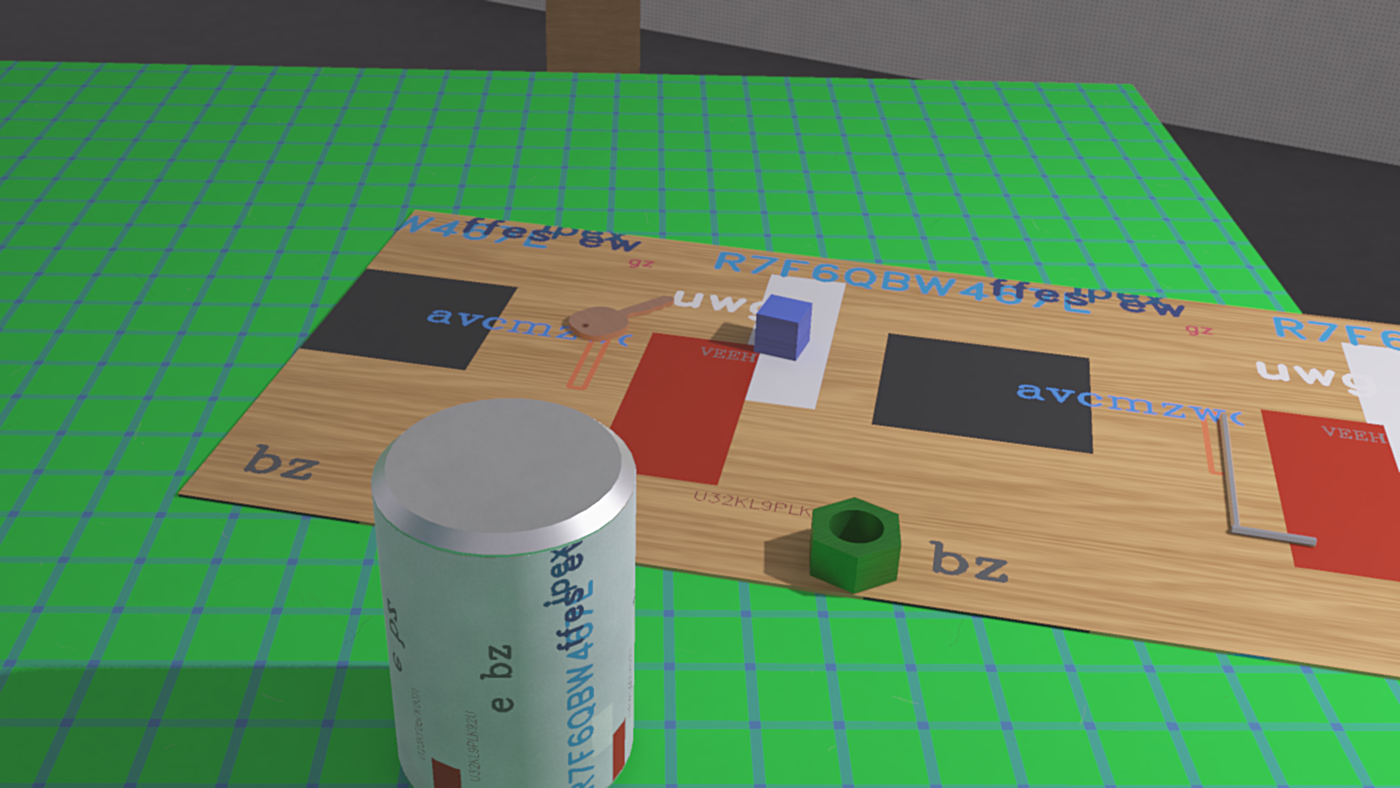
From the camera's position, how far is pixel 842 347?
0.700 metres

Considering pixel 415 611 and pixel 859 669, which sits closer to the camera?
pixel 415 611

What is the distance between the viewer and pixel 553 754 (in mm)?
440

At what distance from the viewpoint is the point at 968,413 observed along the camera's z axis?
65.6 centimetres

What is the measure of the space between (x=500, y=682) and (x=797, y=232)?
1.413 ft

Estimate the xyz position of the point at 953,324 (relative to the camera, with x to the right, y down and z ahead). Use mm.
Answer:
(120, -33, 722)

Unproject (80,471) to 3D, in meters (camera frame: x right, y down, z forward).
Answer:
(-0.246, 0.031, 0.602)

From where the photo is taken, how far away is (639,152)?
88.7 centimetres

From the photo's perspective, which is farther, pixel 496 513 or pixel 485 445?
pixel 485 445

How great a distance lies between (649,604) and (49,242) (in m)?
0.411

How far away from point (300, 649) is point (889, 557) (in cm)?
20.9

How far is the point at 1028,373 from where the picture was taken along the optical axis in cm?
68.6

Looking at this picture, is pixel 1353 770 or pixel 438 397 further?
pixel 438 397

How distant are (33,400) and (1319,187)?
287.8 centimetres

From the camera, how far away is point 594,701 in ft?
1.443

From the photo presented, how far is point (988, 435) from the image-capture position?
2.106ft

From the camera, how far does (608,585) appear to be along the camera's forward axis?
423 mm
